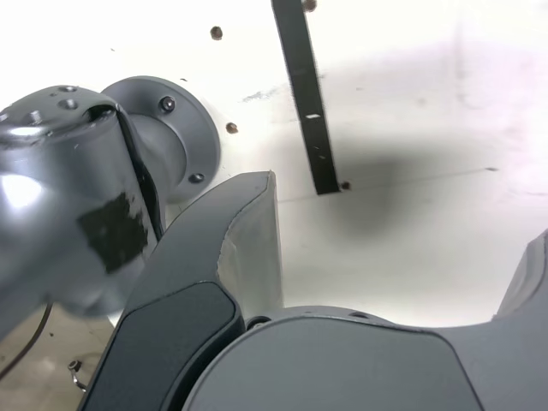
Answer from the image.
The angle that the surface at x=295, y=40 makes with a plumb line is 90 deg.
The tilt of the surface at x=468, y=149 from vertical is 90 deg.
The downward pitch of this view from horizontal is 57 deg.
